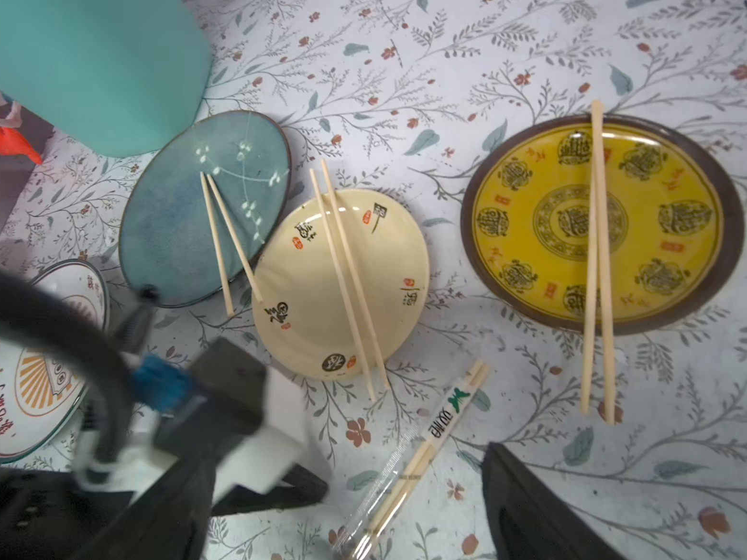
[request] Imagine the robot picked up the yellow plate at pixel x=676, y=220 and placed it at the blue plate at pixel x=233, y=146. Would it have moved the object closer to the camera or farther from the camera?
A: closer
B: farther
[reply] B
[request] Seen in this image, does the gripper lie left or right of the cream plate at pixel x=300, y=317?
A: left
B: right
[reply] B
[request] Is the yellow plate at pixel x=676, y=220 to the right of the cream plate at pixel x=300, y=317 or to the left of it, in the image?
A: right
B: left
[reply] A
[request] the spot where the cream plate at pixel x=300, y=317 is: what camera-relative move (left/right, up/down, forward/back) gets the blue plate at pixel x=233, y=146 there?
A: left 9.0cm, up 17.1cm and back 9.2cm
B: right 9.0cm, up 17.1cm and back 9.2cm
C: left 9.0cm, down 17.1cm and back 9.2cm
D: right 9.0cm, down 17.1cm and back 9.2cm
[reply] D
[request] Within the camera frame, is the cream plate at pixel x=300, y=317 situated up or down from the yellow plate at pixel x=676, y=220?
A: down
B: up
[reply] A
